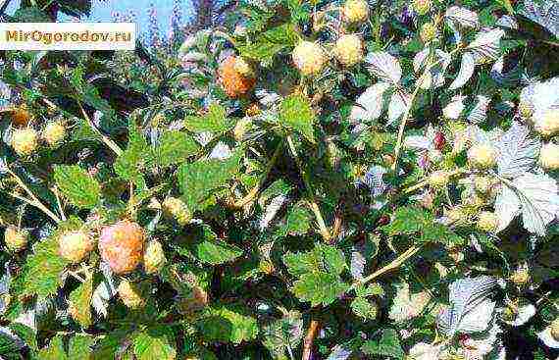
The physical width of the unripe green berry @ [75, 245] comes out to 0.7 inches.
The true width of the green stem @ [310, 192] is 0.1 inches.
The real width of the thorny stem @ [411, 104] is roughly 0.1 inches.
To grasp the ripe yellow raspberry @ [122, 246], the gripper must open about 1.0 inches.
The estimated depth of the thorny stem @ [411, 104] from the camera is 27.8 inches.
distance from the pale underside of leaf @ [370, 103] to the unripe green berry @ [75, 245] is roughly 8.6 inches
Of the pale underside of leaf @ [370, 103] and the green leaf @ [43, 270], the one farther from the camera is the pale underside of leaf.
